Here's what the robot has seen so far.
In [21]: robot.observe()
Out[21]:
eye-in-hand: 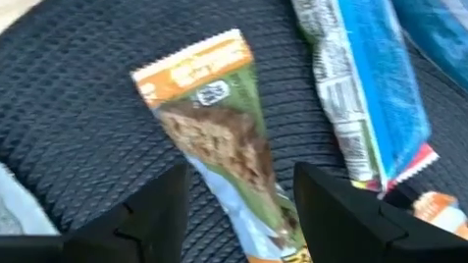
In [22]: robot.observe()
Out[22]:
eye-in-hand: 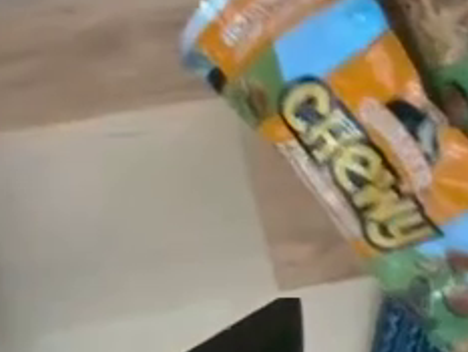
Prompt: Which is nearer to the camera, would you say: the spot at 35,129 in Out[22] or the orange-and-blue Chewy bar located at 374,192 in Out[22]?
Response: Looking at the spot at 35,129 in Out[22] and the orange-and-blue Chewy bar located at 374,192 in Out[22], the camera sits closer to the orange-and-blue Chewy bar located at 374,192 in Out[22].

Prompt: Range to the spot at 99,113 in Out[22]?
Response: The distance from the camera to the spot at 99,113 in Out[22] is 0.144 m.

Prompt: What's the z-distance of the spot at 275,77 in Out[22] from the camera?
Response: The distance from the camera to the spot at 275,77 in Out[22] is 0.122 m.

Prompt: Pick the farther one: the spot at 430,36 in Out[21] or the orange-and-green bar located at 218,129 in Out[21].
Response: Of the pair the spot at 430,36 in Out[21] and the orange-and-green bar located at 218,129 in Out[21], the one farther out is the spot at 430,36 in Out[21].

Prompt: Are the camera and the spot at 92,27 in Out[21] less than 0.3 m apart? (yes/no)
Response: yes

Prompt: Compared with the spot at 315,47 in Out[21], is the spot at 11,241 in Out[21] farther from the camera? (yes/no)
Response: no

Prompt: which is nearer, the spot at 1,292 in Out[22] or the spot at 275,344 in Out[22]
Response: Between the spot at 1,292 in Out[22] and the spot at 275,344 in Out[22], the one closer to the camera is the spot at 275,344 in Out[22].

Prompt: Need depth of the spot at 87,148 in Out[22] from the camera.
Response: The camera depth at the spot at 87,148 in Out[22] is 0.146 m.

